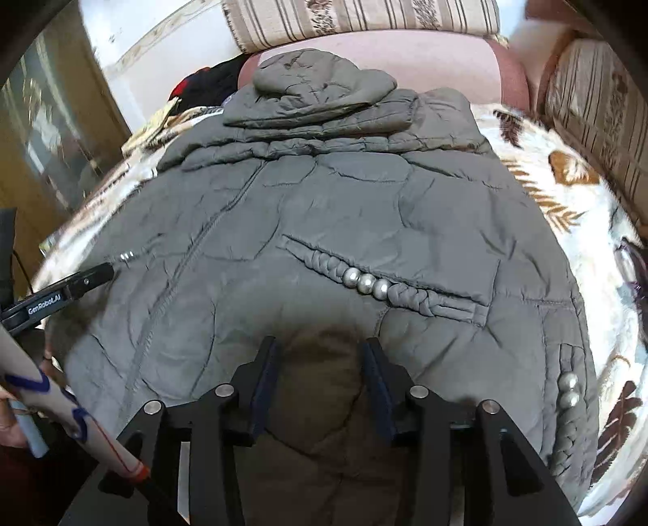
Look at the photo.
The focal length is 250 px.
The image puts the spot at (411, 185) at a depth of 18.5cm.
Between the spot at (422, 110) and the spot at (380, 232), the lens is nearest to the spot at (380, 232).
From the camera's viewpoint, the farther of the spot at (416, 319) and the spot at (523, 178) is the spot at (523, 178).
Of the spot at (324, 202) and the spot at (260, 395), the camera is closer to the spot at (260, 395).
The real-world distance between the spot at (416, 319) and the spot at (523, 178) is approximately 26.2cm.
